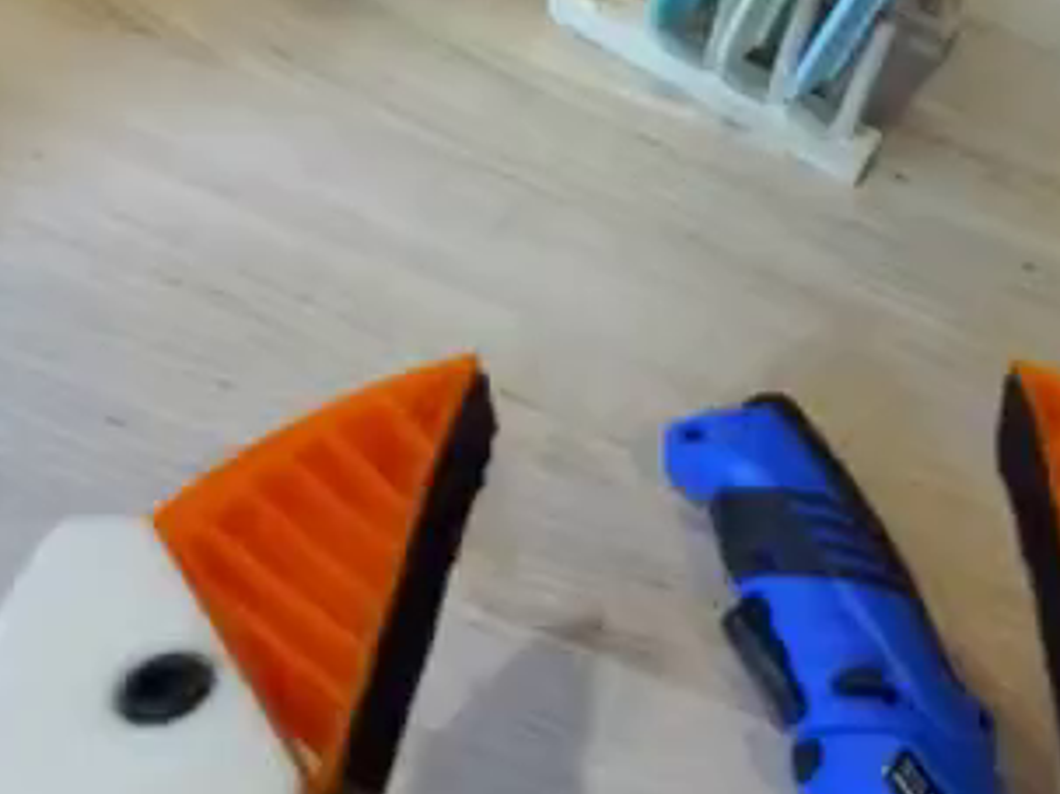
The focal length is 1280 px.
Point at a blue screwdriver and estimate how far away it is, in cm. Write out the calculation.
Position in the image: (844, 704)
Edges: (790, 761), (967, 686)
Size in the image = √((967 - 790)² + (761 - 686)²) = 192 px
Physical size ≈ 5.1 cm
Depth = focal length × physical size / size in the image = 1280 × 5.1 / 192 = 34.0 cm
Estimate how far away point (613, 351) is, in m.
0.408
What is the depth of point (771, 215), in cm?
43.9
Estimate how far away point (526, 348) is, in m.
0.405
